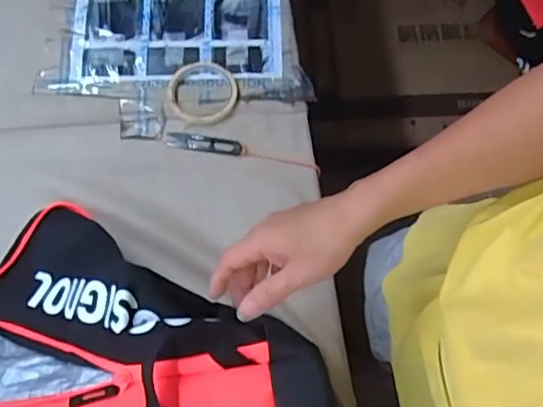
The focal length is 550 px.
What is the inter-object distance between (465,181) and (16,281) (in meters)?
0.480

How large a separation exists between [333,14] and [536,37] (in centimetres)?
61.9

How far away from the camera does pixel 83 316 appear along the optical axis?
54.4 centimetres

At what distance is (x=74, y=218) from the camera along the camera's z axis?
649mm

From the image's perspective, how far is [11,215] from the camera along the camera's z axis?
2.225 ft

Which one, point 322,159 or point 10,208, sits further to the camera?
point 322,159

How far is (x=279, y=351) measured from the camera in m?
0.503

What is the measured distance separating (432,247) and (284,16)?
40.0 cm

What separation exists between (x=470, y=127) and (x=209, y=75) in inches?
15.68

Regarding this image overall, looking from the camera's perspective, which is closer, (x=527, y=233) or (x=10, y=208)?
(x=527, y=233)

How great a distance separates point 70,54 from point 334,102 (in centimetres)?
75.6

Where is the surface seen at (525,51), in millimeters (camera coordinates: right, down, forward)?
(649, -388, 1413)

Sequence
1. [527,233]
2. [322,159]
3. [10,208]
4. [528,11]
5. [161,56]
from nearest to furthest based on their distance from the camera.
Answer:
[527,233], [10,208], [161,56], [322,159], [528,11]

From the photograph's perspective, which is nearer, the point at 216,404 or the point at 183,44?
the point at 216,404

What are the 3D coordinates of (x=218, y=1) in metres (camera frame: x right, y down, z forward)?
(-0.077, -0.293, 0.801)

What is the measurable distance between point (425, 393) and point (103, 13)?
26.01 inches

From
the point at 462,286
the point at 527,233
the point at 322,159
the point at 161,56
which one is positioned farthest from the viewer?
the point at 322,159

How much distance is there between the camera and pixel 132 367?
20.00 inches

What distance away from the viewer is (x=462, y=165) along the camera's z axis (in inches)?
18.02

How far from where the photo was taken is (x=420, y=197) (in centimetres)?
47.0

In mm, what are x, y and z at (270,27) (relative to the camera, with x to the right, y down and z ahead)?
(-1, -249, 781)

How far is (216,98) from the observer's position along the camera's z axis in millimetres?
738

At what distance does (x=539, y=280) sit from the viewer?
365 mm
